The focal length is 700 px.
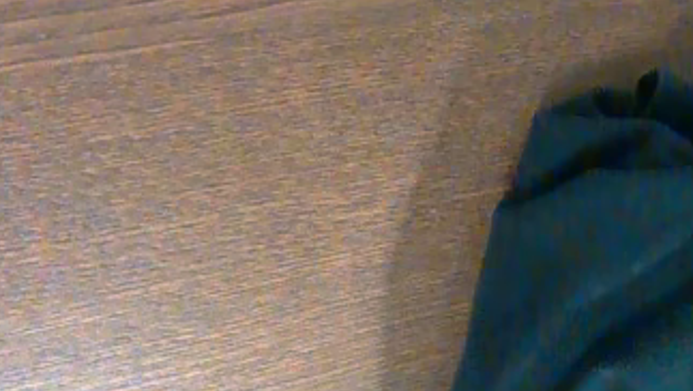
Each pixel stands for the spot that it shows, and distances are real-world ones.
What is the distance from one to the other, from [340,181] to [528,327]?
7.5 centimetres

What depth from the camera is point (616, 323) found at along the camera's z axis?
0.18 m

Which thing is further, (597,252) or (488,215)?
(488,215)

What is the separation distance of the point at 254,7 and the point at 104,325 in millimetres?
112

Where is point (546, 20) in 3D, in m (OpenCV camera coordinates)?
(0.063, -0.055, 0.217)

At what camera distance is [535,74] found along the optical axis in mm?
220

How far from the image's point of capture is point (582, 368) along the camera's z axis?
0.19 metres

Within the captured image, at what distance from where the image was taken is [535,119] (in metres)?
0.21

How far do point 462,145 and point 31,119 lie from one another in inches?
5.22

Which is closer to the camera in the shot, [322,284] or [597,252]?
[597,252]

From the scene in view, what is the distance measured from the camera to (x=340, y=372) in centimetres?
23.2

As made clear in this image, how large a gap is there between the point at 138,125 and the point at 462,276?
113 millimetres

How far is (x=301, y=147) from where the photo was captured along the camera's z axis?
0.734 feet

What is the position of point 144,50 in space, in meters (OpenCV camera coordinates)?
(-0.060, -0.043, 0.221)

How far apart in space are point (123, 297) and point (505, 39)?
0.481ft

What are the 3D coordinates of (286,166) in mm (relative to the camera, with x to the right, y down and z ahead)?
(-18, -9, 224)

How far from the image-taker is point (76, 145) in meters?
0.22

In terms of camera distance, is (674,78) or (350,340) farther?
(350,340)

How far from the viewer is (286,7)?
0.717 ft

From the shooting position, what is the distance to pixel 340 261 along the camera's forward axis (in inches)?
8.97

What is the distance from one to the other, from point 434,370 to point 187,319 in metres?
0.08
